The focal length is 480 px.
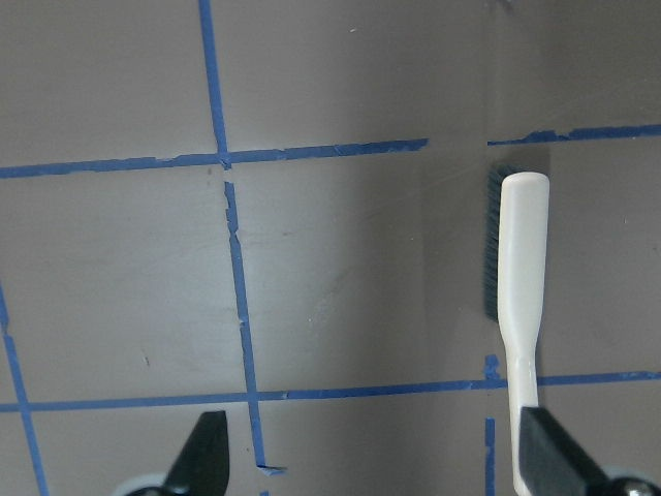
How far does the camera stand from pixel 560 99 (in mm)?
397

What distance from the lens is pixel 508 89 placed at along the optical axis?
39.5 cm

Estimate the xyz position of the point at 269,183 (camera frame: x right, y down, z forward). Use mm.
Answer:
(-61, -58, 421)

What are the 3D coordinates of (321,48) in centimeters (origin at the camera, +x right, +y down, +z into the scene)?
(-1.4, -16.2, 39.0)

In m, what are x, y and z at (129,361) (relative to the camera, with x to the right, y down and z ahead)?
(-0.204, 0.108, 0.470)

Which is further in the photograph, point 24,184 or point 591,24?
point 24,184

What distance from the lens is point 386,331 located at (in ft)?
1.501

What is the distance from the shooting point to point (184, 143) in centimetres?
41.3

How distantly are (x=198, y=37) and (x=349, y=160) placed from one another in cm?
15.6

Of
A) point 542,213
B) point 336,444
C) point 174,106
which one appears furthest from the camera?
point 336,444

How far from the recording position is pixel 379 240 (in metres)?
0.434

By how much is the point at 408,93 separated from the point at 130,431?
42.3 centimetres

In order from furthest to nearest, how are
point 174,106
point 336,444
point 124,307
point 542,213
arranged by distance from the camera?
point 336,444
point 124,307
point 174,106
point 542,213

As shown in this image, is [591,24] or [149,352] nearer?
[591,24]

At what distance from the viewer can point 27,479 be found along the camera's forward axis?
0.511 m

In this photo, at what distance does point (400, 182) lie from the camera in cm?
41.9

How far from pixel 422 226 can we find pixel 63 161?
0.319 meters

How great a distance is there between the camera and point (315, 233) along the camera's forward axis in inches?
17.04

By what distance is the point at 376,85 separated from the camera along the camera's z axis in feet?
1.301

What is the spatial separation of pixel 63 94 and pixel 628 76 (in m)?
0.465

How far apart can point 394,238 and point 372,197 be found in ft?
0.136

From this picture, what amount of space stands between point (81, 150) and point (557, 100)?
15.89 inches

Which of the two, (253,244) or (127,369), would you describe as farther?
(127,369)
